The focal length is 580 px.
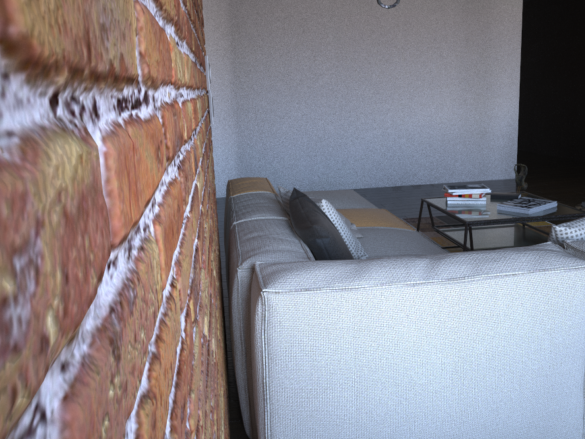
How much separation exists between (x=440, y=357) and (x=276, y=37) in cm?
541

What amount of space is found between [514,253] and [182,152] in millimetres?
1417

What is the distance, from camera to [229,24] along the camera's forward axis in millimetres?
6396

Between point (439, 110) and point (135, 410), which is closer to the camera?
point (135, 410)

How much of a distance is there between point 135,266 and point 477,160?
23.7ft

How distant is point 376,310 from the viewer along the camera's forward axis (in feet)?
5.50

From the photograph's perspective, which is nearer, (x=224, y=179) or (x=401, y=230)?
(x=401, y=230)

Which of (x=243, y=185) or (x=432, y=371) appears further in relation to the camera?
(x=243, y=185)

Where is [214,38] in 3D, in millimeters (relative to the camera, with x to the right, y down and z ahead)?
(-856, -1987, 6411)

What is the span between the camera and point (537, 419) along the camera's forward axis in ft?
5.86

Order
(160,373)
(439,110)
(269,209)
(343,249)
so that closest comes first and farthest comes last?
1. (160,373)
2. (343,249)
3. (269,209)
4. (439,110)

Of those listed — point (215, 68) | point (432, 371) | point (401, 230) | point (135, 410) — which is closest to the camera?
point (135, 410)

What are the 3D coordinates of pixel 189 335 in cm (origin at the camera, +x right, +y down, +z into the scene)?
(-10, 11, 55)

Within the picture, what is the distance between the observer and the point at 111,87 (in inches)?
9.8

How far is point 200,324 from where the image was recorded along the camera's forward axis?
2.52 feet

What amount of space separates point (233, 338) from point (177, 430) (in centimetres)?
165

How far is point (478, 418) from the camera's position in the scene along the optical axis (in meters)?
1.74

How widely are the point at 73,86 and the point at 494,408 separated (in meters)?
1.80

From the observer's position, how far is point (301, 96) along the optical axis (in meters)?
6.66

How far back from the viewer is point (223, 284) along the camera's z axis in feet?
12.2

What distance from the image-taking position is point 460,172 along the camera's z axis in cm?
709

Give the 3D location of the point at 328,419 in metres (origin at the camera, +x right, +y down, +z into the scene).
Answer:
(0.10, 0.58, 1.70)

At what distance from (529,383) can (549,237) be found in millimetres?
585
